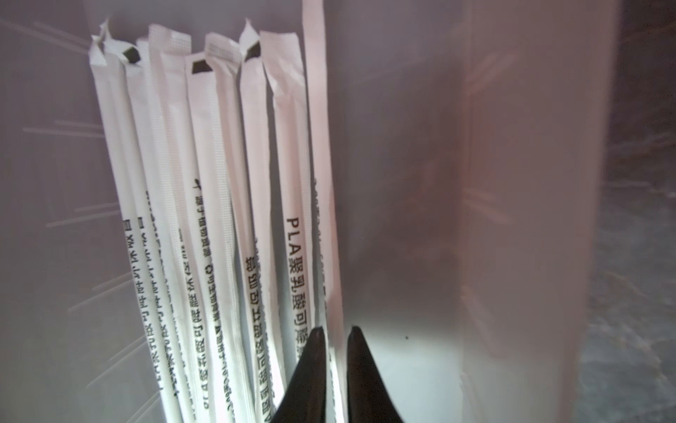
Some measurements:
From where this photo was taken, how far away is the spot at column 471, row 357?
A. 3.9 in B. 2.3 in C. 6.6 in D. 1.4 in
A. 3.9 in
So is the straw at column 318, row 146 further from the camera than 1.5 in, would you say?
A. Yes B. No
A. Yes
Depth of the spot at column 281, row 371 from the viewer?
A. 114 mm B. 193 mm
A. 114 mm
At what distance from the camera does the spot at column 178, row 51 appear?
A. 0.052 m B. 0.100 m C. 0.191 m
B. 0.100 m
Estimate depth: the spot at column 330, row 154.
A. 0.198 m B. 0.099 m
B. 0.099 m
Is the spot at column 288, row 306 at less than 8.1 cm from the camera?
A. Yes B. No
B. No
